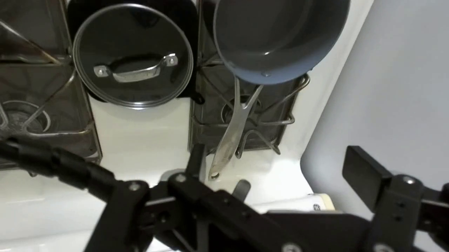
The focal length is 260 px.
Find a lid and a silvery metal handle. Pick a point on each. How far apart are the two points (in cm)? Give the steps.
Lid: pixel (133, 55), depth ≈ 38.0 cm
Silvery metal handle: pixel (141, 74), depth ≈ 36.1 cm
Gap across the image ≈ 3.7 cm
Depth gap = 38.0 − 36.1 = 1.9 cm
Total distance = √(gap across the image² + depth gap²) = √(3.7² + 1.9²) = 4.2 cm
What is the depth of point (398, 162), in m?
0.443
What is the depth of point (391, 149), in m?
0.454
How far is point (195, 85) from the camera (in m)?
0.454
